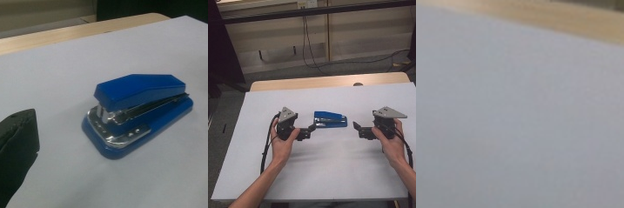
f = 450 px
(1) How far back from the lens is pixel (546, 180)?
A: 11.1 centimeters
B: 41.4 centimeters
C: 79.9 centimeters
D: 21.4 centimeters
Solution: D: 21.4 centimeters
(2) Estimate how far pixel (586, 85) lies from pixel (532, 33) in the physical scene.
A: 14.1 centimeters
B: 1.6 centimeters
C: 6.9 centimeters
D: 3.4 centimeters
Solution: C: 6.9 centimeters
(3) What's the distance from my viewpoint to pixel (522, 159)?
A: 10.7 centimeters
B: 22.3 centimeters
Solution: B: 22.3 centimeters
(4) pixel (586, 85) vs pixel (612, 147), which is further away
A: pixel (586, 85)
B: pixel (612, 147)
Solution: A: pixel (586, 85)
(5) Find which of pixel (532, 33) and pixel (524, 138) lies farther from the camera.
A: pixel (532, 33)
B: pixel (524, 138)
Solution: A: pixel (532, 33)
